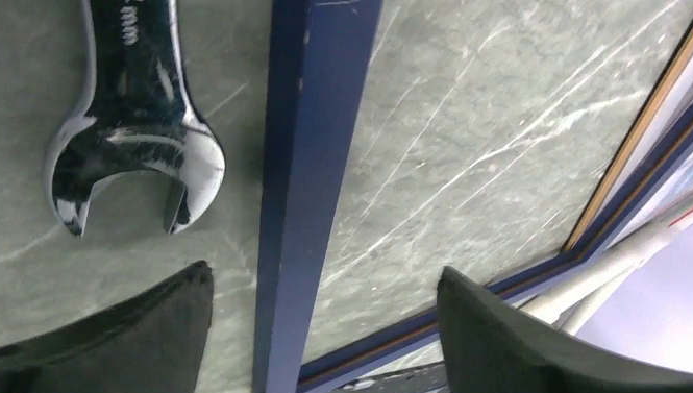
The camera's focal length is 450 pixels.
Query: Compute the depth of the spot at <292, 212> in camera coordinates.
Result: 0.153 m
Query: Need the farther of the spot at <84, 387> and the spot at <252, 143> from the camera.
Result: the spot at <252, 143>
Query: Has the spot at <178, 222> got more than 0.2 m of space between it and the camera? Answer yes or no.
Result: no
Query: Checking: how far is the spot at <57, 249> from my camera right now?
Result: 0.134 m
